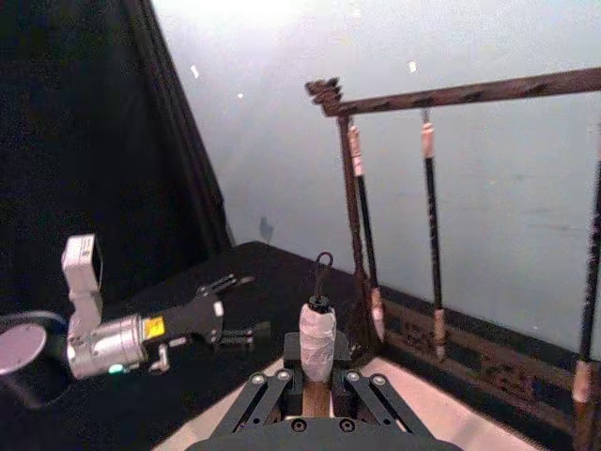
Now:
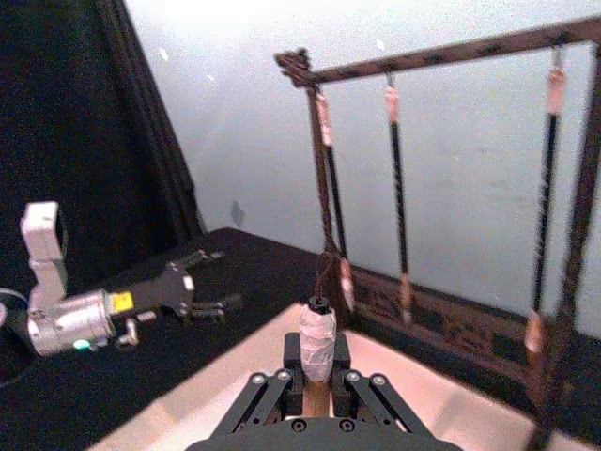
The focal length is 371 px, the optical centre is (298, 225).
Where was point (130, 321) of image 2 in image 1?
[161, 347]
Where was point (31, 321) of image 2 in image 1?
[69, 347]
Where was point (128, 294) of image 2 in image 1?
[160, 320]
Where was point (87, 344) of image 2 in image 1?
[121, 367]
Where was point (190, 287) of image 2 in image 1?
[220, 313]
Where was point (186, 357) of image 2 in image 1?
[215, 379]
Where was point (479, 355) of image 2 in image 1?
[519, 398]
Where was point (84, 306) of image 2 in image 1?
[119, 332]
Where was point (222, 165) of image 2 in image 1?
[251, 181]
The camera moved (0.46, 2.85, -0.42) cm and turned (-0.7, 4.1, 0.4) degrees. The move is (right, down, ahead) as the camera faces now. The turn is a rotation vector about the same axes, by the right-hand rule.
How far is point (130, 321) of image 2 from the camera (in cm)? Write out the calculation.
Same point in image 1: (161, 347)
Lens distortion: small
With the camera's turn undone = (161, 347) rotated by (0.7, -4.1, -0.4) degrees = (131, 347)
Disparity in y = 347 − 321 = 26 px
Pixels from centre = 347 − 225 = 122 px
Depth = (focal length × move down − pixels from centre × move ahead) / disparity = (371 × 2.85 − 122 × (-0.42)) / 26 = (1057.35 − (-51.24)) / 26 = 1108.59 / 26 = 42.6 cm
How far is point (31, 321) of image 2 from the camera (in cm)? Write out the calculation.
Same point in image 1: (69, 347)
Lens distortion: small
With the camera's turn undone = (69, 347) rotated by (0.7, -4.1, -0.4) degrees = (33, 350)
Disparity in y = 350 − 321 = 29 px
Pixels from centre = 350 − 225 = 125 px
Depth = (focal length × move down − pixels from centre × move ahead) / disparity = (371 × 2.85 − 125 × (-0.42)) / 29 = (1057.35 − (-52.5)) / 29 = 1109.85 / 29 = 38.3 cm
